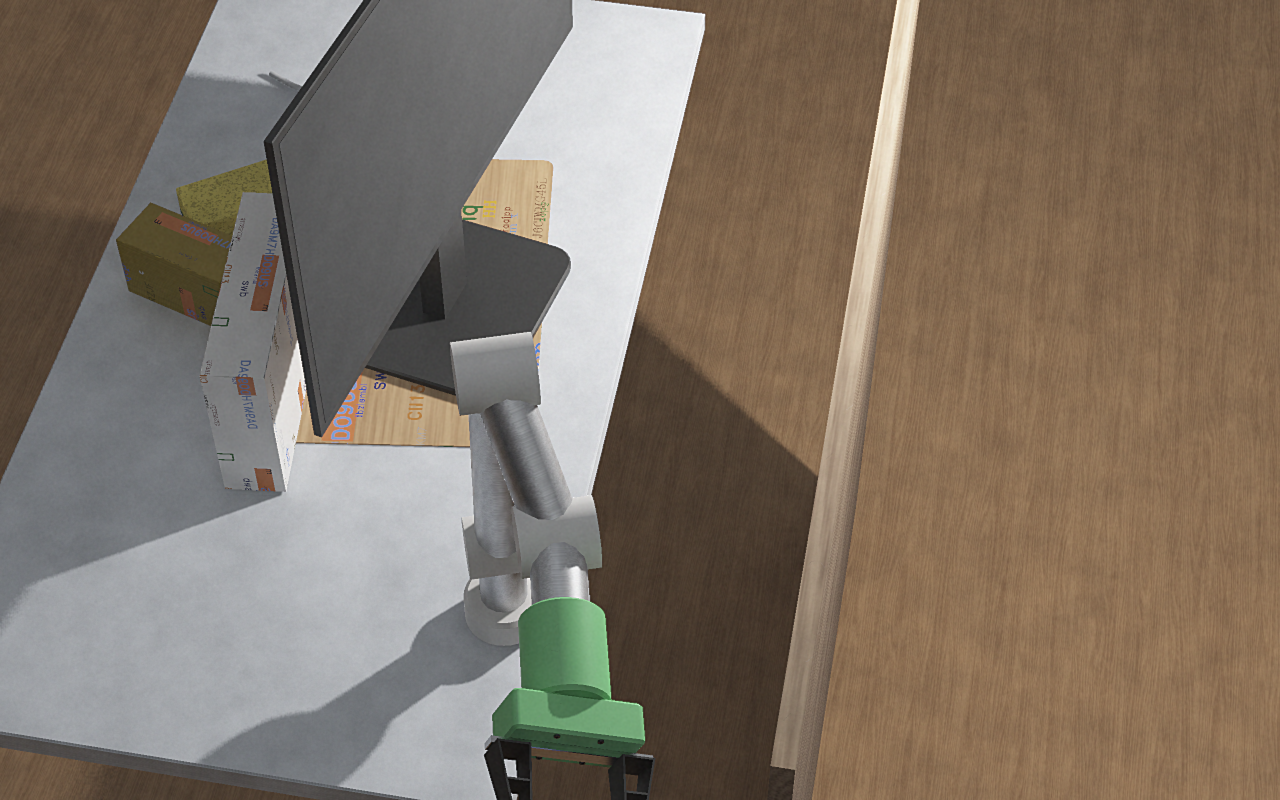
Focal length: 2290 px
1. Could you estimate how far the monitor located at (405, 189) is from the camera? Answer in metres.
2.1 m
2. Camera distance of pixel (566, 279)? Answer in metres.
2.4 m
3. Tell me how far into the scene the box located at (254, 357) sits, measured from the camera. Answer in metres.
2.1 m
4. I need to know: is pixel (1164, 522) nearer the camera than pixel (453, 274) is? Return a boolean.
False
